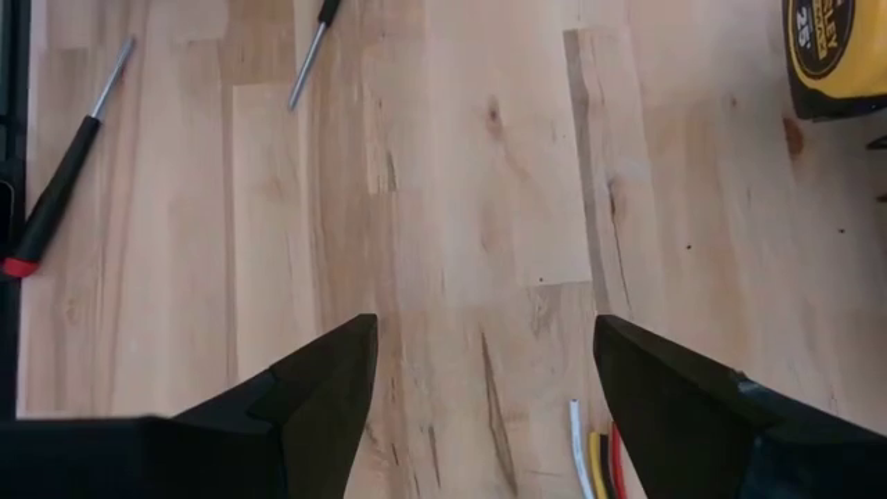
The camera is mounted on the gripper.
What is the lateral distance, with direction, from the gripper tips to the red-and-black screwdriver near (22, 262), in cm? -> It comes to 27.0 centimetres left.
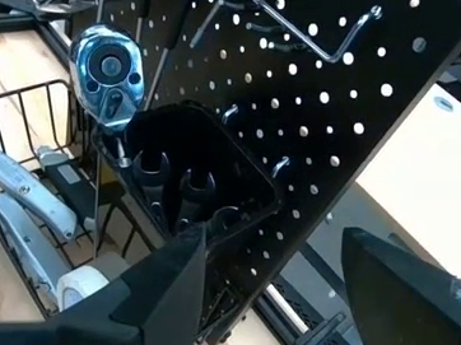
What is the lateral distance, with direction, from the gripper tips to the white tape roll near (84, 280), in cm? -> It comes to 12.1 centimetres left.
